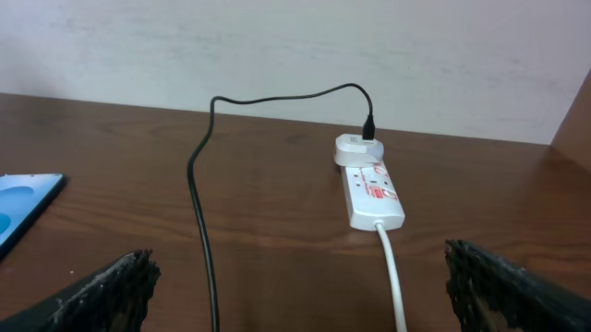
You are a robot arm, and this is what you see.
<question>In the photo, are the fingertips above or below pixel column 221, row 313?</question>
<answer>above</answer>
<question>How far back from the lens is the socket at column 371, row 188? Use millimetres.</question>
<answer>382mm</answer>
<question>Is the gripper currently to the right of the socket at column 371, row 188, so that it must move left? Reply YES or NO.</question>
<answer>NO</answer>
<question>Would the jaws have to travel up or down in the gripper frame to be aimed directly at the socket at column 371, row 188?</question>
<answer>down</answer>
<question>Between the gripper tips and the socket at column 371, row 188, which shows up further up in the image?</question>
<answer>the socket at column 371, row 188</answer>
